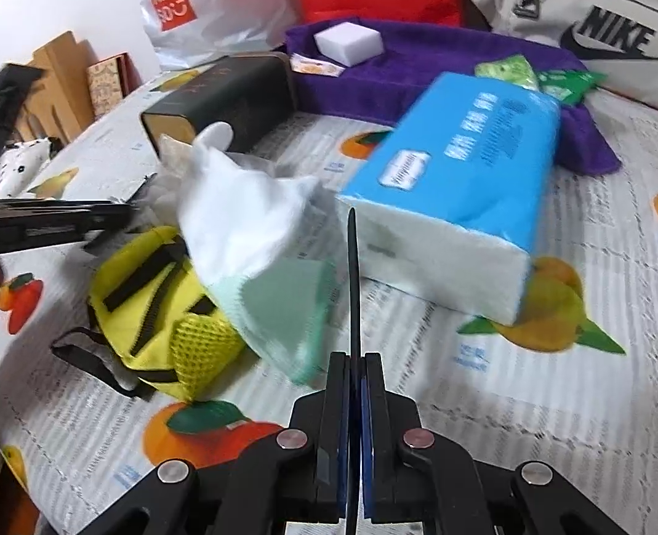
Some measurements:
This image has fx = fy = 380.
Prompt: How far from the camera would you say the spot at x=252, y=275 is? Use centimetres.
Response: 15.9

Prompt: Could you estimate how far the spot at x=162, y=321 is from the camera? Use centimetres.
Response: 17.9

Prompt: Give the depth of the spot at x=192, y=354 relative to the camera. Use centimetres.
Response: 16.1

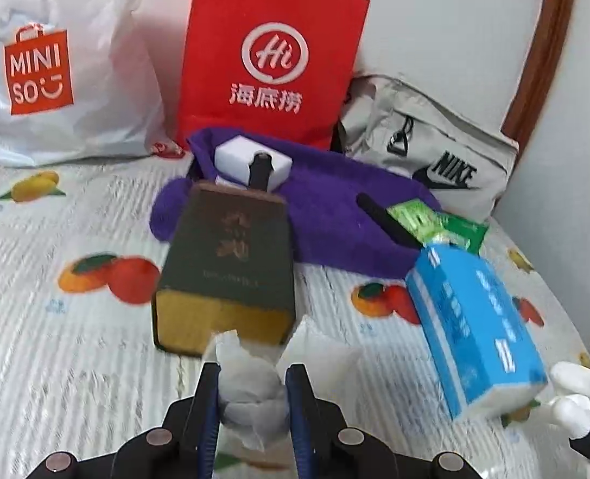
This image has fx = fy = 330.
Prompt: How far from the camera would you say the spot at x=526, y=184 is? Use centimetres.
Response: 67.1

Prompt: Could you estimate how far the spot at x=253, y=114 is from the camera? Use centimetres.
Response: 43.7

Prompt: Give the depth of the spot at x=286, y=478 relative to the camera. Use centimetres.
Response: 15.1

